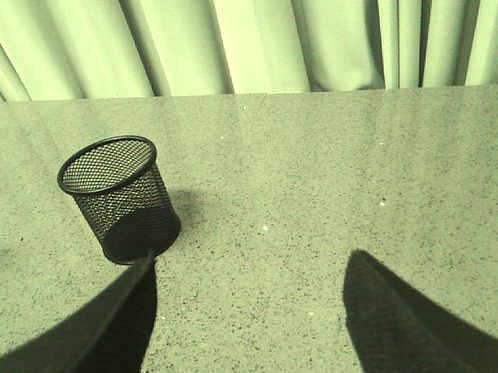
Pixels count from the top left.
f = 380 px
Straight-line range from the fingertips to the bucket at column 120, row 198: 24.5cm.
